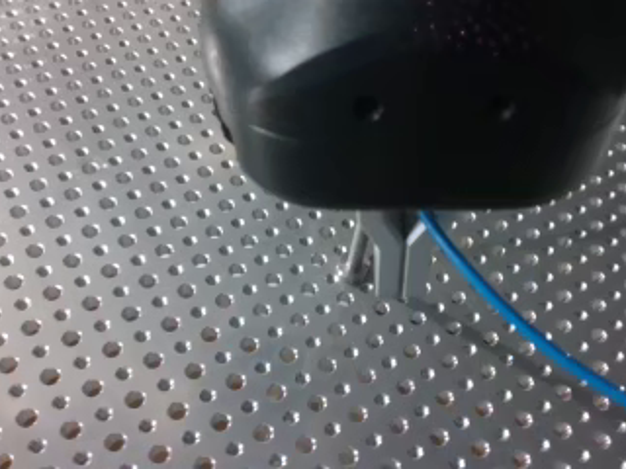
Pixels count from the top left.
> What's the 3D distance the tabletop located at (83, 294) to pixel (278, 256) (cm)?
9.9cm.
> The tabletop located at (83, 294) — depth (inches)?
12.0in.
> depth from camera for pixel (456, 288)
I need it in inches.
12.8in.
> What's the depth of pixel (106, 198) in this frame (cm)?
34.2cm.
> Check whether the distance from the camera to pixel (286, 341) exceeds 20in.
No.
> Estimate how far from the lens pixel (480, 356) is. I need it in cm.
30.3cm.
